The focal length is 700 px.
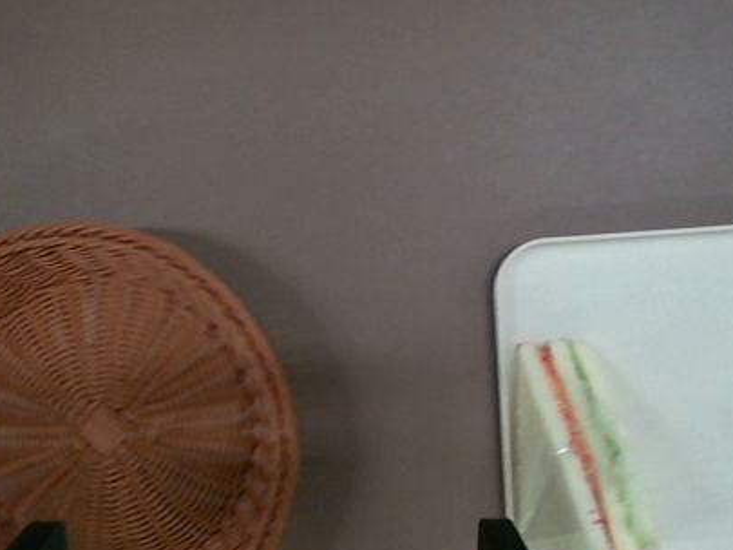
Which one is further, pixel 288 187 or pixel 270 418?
pixel 288 187

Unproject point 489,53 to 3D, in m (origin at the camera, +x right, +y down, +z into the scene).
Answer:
(0.081, -0.146, 0.469)

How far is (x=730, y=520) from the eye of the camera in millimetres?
476

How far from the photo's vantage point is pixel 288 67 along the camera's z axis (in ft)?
1.580

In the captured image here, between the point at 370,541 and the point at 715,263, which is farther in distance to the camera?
the point at 370,541

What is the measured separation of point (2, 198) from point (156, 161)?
120 millimetres

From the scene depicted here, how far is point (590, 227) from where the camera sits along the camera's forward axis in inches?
18.55

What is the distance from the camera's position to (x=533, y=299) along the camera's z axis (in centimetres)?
47.6

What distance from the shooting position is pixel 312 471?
501 mm

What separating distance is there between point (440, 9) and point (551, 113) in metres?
0.100

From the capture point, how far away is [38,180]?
1.650 ft

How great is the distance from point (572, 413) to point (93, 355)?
0.331 m

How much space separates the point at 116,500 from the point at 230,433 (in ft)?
0.327

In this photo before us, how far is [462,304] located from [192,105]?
0.232 meters

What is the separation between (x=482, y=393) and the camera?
0.487 meters

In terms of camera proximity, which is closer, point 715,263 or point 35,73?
point 715,263

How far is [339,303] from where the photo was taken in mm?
490

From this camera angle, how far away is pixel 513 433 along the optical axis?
48.6cm

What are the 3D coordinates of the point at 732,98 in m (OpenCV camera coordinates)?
(0.236, -0.114, 0.457)

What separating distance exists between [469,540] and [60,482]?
0.984 ft

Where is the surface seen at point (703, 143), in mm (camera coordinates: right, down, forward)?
(219, -85, 461)
